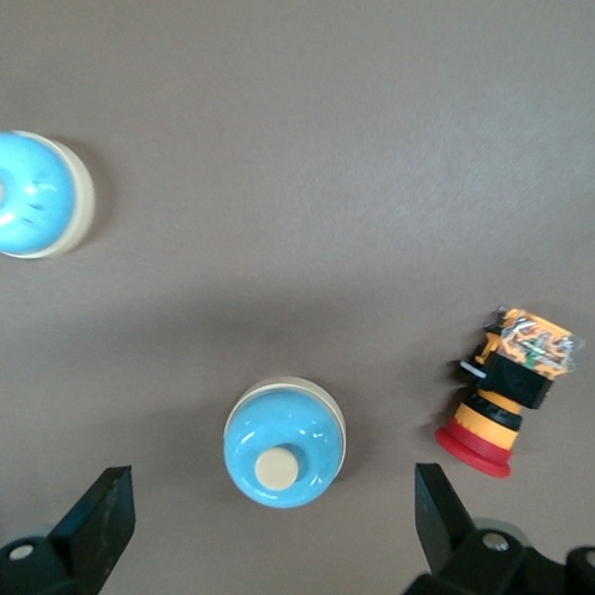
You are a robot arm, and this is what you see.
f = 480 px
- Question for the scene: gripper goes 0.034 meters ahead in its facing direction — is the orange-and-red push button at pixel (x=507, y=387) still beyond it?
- Yes.
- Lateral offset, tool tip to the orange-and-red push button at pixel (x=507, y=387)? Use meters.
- Right: 0.103 meters.
